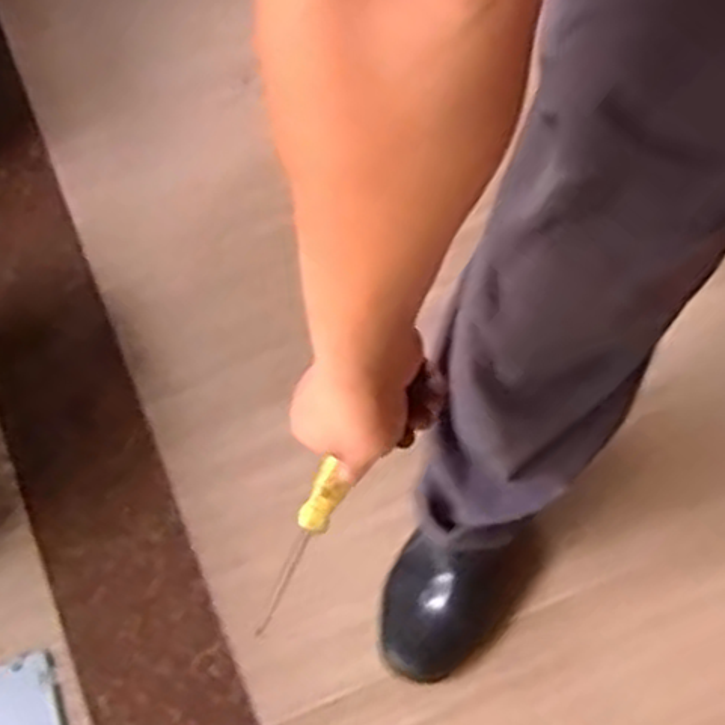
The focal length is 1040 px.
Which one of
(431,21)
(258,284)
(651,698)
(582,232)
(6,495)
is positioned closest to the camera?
(431,21)

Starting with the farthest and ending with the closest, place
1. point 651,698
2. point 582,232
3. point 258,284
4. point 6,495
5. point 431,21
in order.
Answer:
point 258,284, point 6,495, point 651,698, point 582,232, point 431,21

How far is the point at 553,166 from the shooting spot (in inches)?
23.14

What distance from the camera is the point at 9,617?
3.474 feet

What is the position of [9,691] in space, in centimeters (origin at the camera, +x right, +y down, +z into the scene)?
(-35.3, 32.9, 102.2)

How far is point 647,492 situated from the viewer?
110.2 cm

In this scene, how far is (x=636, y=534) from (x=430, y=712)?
28.5 centimetres

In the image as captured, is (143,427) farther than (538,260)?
Yes

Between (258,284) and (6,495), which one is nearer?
(6,495)

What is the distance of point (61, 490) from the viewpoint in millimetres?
1105

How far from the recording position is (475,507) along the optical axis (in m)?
0.890

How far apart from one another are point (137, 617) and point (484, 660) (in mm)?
358

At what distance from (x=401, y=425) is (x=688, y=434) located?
0.653 meters

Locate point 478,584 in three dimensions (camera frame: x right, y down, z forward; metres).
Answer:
(0.115, 0.219, 1.009)

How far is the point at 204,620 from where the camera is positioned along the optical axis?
105.7cm

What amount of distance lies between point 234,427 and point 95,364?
0.182 metres

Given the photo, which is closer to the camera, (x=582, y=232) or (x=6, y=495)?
(x=582, y=232)

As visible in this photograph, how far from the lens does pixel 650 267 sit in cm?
60.1

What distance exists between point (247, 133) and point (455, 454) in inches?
26.72

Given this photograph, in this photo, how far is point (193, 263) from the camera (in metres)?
1.271

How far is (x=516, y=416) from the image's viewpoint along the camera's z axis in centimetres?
76.9

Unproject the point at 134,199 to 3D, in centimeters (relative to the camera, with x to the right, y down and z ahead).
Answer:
(-28.7, -20.4, 132.7)

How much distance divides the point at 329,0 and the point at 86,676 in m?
0.848
